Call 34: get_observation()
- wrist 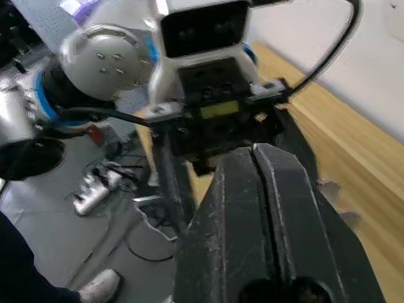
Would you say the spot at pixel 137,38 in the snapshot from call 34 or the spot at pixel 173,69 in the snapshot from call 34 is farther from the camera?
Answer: the spot at pixel 137,38 in the snapshot from call 34
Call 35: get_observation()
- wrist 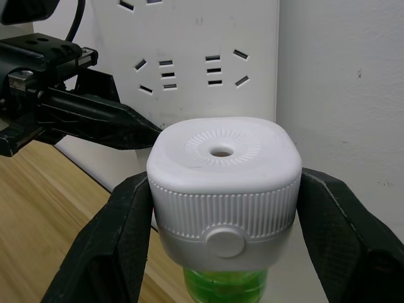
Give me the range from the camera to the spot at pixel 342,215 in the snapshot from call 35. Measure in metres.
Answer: 0.066 metres
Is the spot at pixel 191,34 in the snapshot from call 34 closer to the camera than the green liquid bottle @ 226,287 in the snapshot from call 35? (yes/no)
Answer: no
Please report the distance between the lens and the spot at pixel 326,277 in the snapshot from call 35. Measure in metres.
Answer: 0.073 metres
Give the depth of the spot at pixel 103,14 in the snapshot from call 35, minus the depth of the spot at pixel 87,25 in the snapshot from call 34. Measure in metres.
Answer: -0.187 metres
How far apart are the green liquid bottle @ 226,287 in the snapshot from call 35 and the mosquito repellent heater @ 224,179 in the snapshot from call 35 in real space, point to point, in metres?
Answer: 0.056 metres
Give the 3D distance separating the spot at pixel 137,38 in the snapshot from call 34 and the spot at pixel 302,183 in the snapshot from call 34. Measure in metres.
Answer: 0.241 metres
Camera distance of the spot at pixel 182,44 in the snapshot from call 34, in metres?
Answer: 0.193 metres
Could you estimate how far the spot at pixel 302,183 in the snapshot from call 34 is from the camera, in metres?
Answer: 0.075 metres
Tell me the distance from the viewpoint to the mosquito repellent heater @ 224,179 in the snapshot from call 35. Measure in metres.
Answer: 0.075 metres
